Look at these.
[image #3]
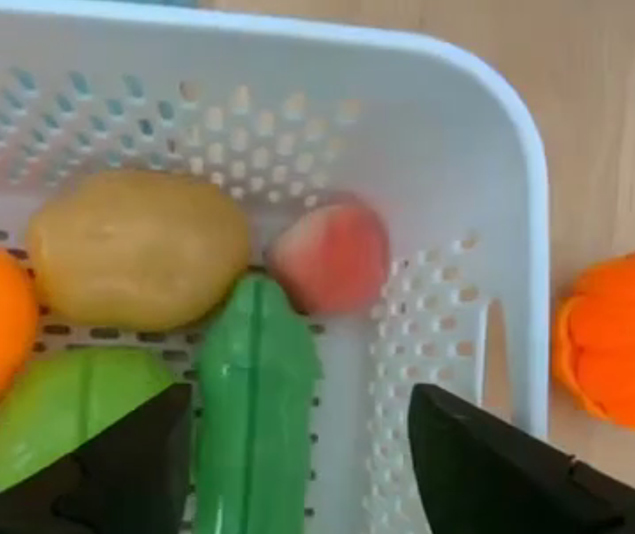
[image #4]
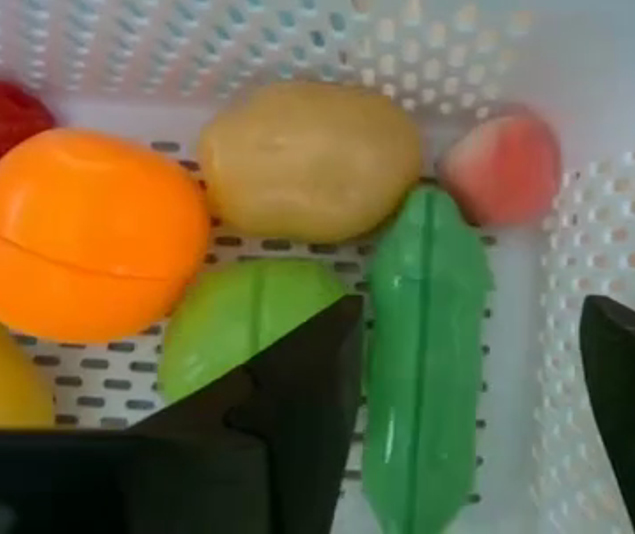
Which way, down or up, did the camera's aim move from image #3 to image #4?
down
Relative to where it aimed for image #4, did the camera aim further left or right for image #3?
right
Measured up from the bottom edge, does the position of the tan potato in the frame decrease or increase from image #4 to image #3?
decrease
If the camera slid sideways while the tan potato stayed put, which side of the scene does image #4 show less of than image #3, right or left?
right
